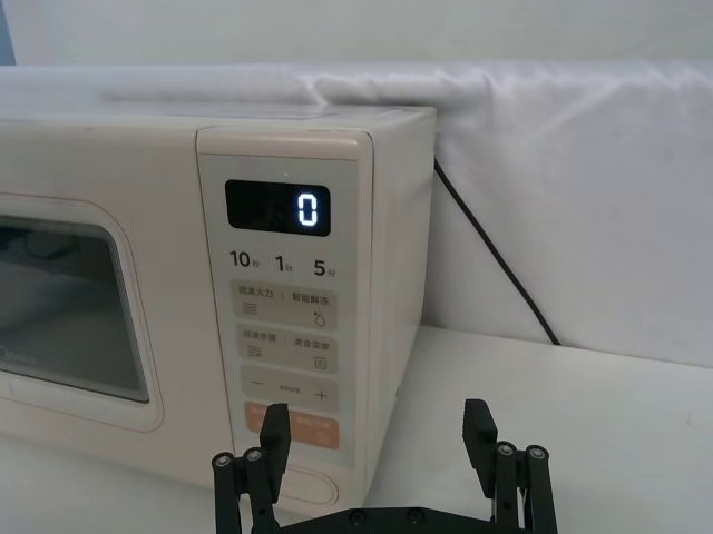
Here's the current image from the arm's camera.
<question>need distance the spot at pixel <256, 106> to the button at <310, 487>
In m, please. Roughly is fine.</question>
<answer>0.39 metres.</answer>
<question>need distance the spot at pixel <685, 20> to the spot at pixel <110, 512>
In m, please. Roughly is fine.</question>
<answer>0.67 metres.</answer>
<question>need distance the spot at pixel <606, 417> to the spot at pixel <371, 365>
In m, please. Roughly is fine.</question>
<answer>0.28 metres.</answer>
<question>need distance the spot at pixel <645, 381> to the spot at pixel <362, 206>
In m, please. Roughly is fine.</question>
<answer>0.41 metres.</answer>
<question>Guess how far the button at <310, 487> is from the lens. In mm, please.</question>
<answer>271 millimetres.</answer>
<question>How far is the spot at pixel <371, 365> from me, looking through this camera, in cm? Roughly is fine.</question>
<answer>24 centimetres.</answer>
